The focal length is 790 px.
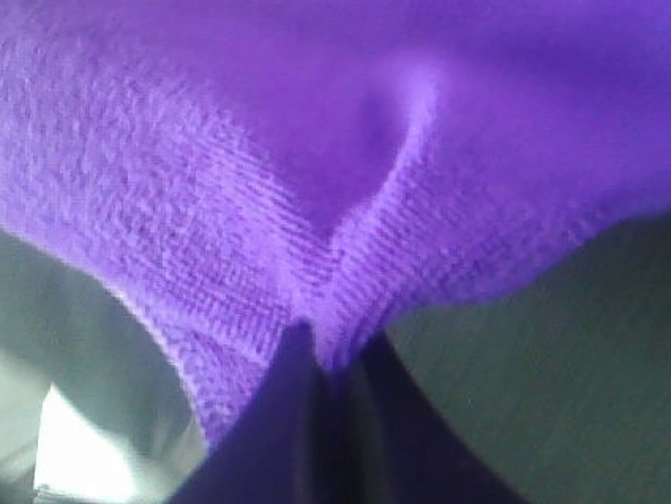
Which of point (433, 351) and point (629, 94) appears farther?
point (433, 351)

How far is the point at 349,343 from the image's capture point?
0.109m

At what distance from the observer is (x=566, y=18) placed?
0.166 m

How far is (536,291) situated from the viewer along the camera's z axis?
194mm

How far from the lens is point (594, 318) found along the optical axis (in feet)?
0.621

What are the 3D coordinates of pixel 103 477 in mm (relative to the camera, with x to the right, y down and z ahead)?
(-90, 87, 317)

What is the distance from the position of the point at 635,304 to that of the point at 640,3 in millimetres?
67

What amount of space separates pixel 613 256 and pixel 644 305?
1.3 cm

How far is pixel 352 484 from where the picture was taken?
9.7 cm

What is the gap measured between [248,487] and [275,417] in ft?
0.044

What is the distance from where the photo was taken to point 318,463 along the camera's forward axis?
0.092m

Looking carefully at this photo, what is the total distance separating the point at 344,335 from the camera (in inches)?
4.37

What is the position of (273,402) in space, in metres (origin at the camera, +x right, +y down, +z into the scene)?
(-0.007, 0.017, 0.094)

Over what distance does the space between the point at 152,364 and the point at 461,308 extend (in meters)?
0.122

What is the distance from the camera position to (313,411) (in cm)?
9.4

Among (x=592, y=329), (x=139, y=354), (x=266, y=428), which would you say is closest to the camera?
(x=266, y=428)

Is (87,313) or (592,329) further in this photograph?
(87,313)

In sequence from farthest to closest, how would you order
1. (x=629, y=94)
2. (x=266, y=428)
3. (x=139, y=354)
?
(x=139, y=354) > (x=629, y=94) > (x=266, y=428)

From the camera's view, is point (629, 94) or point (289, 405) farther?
point (629, 94)

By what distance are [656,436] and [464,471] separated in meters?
0.130

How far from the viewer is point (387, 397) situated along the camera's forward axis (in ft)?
0.311

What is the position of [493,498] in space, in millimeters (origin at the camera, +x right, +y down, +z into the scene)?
(14, 22, 75)

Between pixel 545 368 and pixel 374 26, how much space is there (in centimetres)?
9.4
